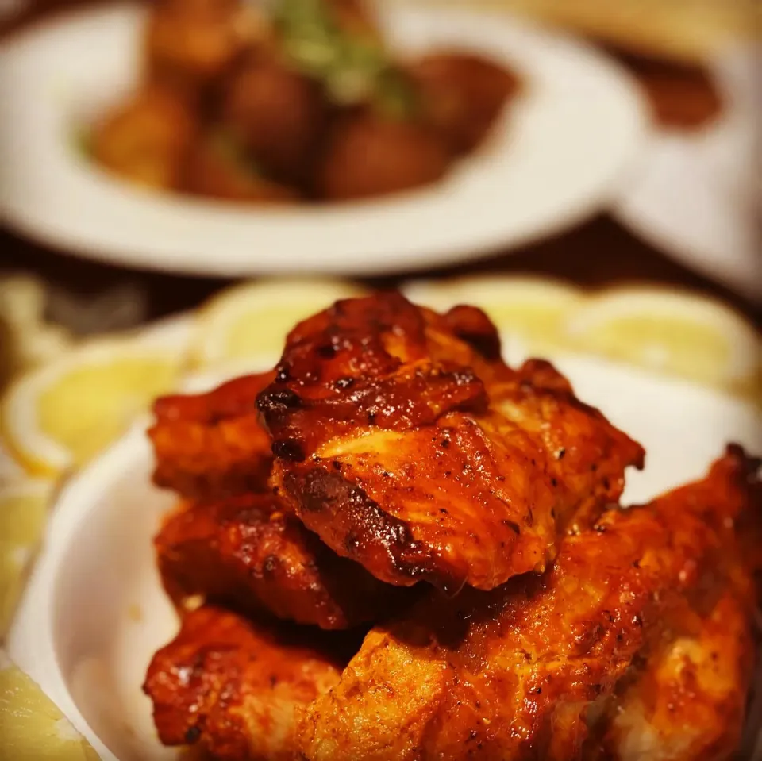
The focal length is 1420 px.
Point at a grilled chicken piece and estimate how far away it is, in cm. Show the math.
Position in the image: (433, 446)
Endpoints: (271, 386), (614, 500)
Span in the image = √((614 - 271)² + (500 - 386)²) = 361 px
Real span ≈ 6.7 cm
Depth = focal length × real span / span in the image = 1420 × 6.7 / 361 = 26.4 cm
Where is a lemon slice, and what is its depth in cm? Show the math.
Position in the image: (509, 305)
Endpoints: (405, 288), (568, 315)
Span in the image = √((568 - 405)² + (315 - 288)²) = 165 px
Real span ≈ 5.3 cm
Depth = focal length × real span / span in the image = 1420 × 5.3 / 165 = 45.6 cm
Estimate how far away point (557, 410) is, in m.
0.28
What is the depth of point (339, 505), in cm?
25.2
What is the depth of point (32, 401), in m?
0.40
